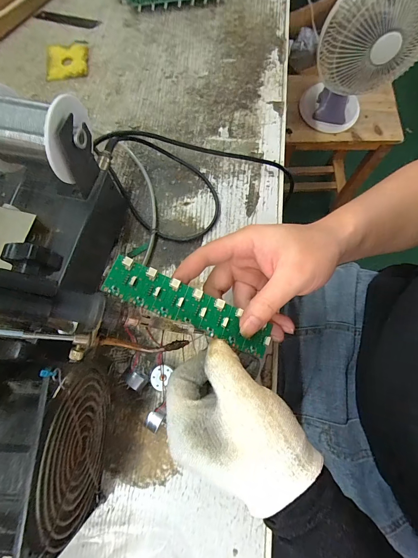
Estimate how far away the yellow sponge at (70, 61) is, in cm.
41.3
